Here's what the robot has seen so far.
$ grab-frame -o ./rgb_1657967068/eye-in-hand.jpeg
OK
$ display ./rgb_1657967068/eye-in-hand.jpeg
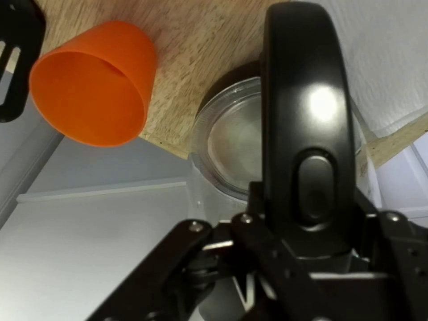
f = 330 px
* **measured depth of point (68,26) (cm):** 28.3
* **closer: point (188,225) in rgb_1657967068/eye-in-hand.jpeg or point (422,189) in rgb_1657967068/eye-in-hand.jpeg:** point (188,225) in rgb_1657967068/eye-in-hand.jpeg
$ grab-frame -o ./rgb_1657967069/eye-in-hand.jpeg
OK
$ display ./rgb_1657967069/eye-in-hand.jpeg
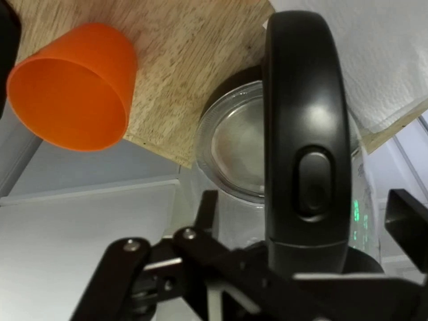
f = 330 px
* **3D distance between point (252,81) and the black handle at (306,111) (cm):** 13.0
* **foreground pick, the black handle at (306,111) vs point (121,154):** black handle at (306,111)
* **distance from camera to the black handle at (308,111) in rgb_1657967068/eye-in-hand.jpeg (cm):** 13.4
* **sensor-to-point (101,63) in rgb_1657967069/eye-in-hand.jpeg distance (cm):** 21.6
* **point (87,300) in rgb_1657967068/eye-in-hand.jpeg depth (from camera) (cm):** 40.9
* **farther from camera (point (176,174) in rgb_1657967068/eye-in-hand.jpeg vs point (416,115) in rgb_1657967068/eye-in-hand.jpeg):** point (176,174) in rgb_1657967068/eye-in-hand.jpeg
